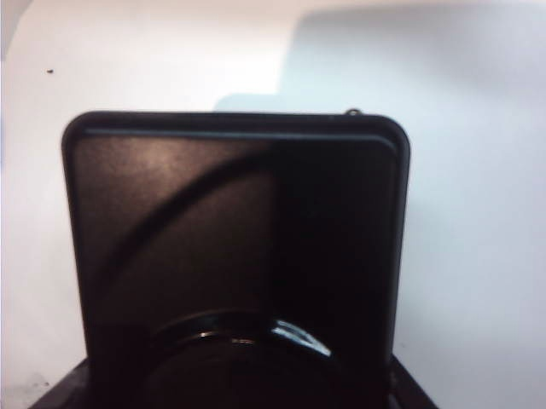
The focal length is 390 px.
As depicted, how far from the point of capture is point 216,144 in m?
0.07

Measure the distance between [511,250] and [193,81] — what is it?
12.1 cm

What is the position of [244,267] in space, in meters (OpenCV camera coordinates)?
(-0.007, 0.013, 0.078)

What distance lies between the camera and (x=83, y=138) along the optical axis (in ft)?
0.24

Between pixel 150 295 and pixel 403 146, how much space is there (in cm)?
5.8

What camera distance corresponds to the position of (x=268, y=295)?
0.257ft

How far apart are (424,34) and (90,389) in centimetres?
13.0

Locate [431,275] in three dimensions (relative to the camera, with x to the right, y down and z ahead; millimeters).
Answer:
(50, 23, 126)

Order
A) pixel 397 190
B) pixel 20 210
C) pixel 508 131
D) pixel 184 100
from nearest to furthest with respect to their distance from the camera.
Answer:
pixel 397 190, pixel 508 131, pixel 184 100, pixel 20 210

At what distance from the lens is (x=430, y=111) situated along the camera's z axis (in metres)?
0.12

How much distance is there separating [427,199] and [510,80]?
4.1cm

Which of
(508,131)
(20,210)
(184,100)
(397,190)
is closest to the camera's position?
(397,190)

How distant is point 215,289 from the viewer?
7.9 cm

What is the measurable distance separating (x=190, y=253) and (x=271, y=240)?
0.02 metres

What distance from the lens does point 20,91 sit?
0.556 feet

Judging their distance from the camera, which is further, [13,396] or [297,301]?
[13,396]

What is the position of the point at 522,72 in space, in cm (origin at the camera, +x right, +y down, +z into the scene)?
(7.0, -3.8, 11.2)

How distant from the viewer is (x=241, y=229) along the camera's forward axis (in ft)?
0.25

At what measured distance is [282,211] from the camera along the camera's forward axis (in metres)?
0.07

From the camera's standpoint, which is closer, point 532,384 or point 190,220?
point 190,220

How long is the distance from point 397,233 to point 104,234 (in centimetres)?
5.8

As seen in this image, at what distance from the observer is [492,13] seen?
11.2 cm
